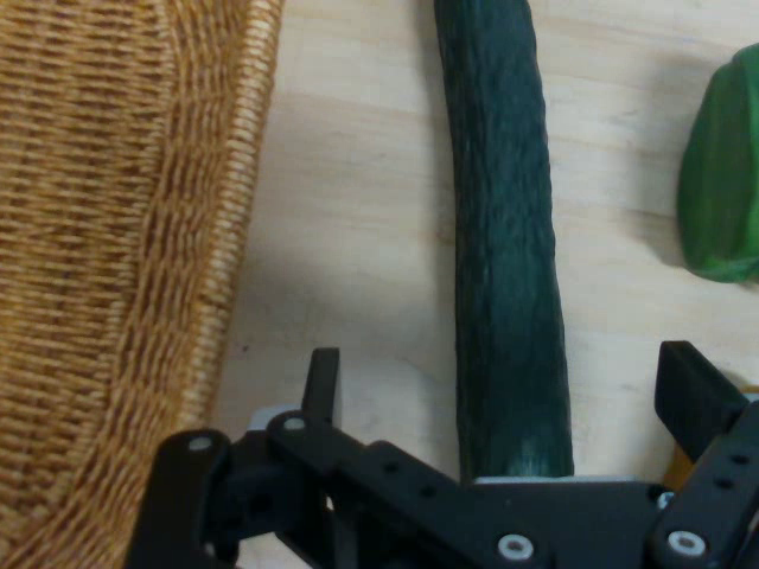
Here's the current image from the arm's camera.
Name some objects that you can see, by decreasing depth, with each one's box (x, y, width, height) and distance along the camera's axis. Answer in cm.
1. brown wicker basket: [0, 0, 281, 569], 26.5 cm
2. orange object: [663, 386, 96, 105], 25.3 cm
3. dark green cucumber: [435, 0, 138, 481], 23.1 cm

